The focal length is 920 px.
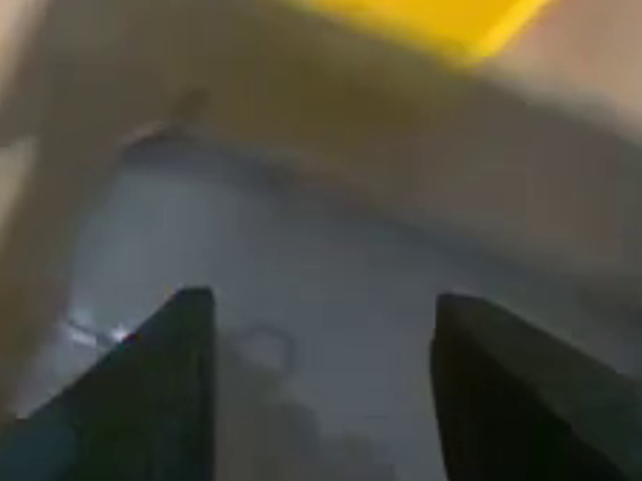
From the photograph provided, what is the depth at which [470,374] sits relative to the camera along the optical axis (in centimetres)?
9.4

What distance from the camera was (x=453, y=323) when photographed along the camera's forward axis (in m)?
0.099

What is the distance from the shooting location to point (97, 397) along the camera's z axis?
7.6cm

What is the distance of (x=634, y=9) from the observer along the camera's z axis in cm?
26.4

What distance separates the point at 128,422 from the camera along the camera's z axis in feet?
0.233

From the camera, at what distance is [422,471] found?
0.204m

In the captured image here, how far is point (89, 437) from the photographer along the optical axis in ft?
0.225
